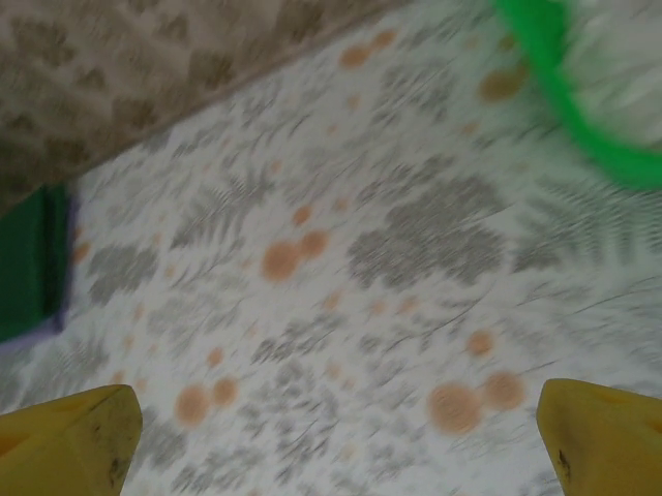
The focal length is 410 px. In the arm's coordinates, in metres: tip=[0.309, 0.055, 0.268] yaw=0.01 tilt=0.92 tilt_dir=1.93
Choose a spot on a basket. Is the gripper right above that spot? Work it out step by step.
Basket: at (541, 16)
Going straight down, the gripper lands at: (473, 410)
Error right in the image ≈ 0.115 m
Error up in the image ≈ 0.338 m
Image right, in the arm's axes = (cos(yaw), sin(yaw)) = (cos(0.01), sin(0.01)) = (1.000, 0.010)
Image up, in the arm's axes = (-sin(yaw), cos(yaw)) = (-0.010, 1.000)
Move = error right * image right + error up * image up = 0.115 * (1.000, 0.010) + 0.338 * (-0.010, 1.000) = (0.112, 0.339) m
Goal = tip + move = (0.309, 0.055) + (0.112, 0.339) = (0.421, 0.394) m
Distance to move = sqrt(0.112^2 + 0.339^2) = 0.357 m
Lined up (within 0.02 m)? 0.357 >= 0.02, so no
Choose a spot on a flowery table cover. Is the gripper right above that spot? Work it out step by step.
Flowery table cover: at (338, 278)
Going straight down, the gripper lands at: (473, 410)
Error right in the image ≈ -0.109 m
Error up in the image ≈ 0.123 m
Image right, in the arm's axes = (cos(yaw), sin(yaw)) = (cos(0.01), sin(0.01)) = (1.000, 0.010)
Image up, in the arm's axes = (-sin(yaw), cos(yaw)) = (-0.010, 1.000)
Move = error right * image right + error up * image up = -0.109 * (1.000, 0.010) + 0.123 * (-0.010, 1.000) = (-0.110, 0.122) m
Goal = tip + move = (0.309, 0.055) + (-0.110, 0.122) = (0.199, 0.177) m
Distance to move = sqrt((-0.110)^2 + 0.122^2) = 0.164 m
Lined up (within 0.02 m)? 0.164 >= 0.02, so no
